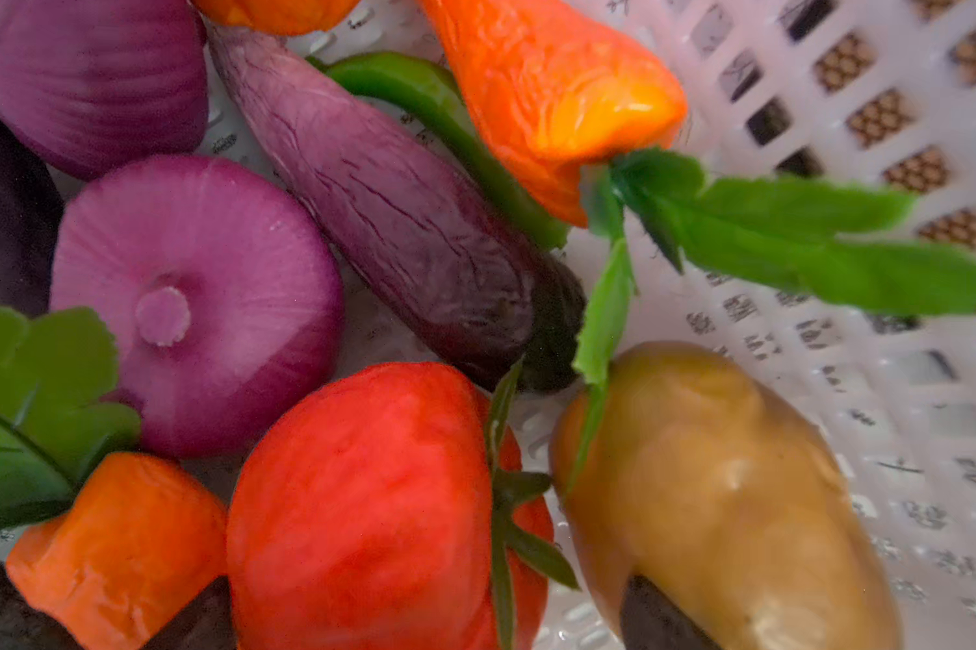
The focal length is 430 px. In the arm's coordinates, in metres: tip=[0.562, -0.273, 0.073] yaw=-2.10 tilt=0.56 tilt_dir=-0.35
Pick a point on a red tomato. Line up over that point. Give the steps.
Red tomato: pixel (368, 550)
Going straight down, the gripper lands at: (428, 602)
Gap right in the image ≈ -0.007 m
Gap up in the image ≈ 0.018 m
Image right, in the arm's axes = (cos(yaw), sin(yaw)) = (cos(-2.10), sin(-2.10)) = (-0.505, -0.863)
Image up, in the arm's axes = (-sin(yaw), cos(yaw)) = (0.863, -0.505)
Move = gap right × image right + gap up × image up = -0.007 × (-0.505, -0.863) + 0.018 × (0.863, -0.505) = (0.019, -0.003) m
Target = tip + move = (0.562, -0.273) + (0.019, -0.003) = (0.581, -0.276) m
Distance to move = √(0.019² + (-0.003)²) = 0.019 m
Lined up before the move (within 0.02 m)? 0.019 < 0.02, so yes
